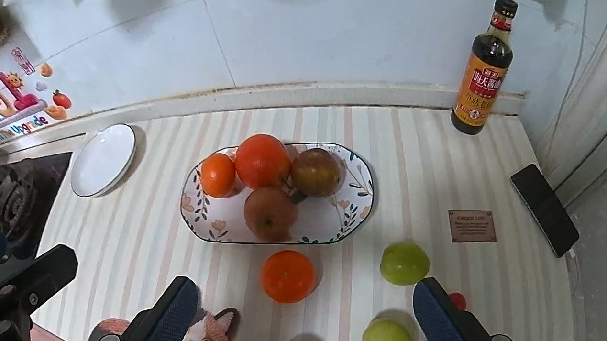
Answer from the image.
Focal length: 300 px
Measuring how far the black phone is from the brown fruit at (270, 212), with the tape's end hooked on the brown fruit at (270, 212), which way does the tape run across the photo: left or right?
right
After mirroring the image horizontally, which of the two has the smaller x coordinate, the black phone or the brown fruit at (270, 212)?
the black phone
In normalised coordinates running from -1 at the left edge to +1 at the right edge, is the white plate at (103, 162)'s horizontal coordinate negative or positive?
negative
